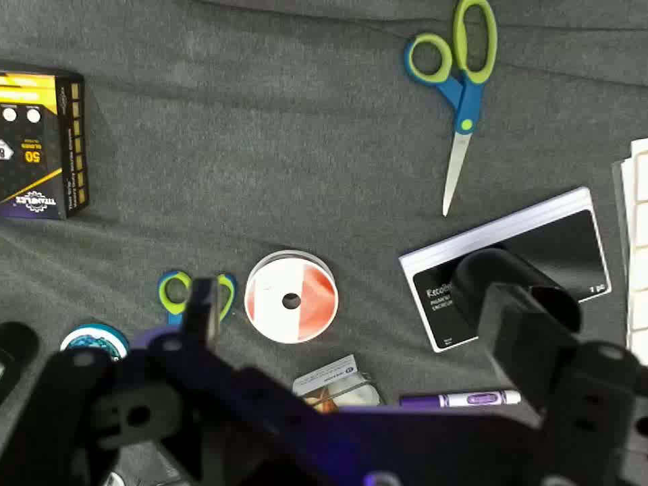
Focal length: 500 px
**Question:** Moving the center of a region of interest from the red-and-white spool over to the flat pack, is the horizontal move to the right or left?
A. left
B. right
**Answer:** B. right

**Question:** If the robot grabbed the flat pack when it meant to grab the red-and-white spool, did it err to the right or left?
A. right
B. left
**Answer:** A. right

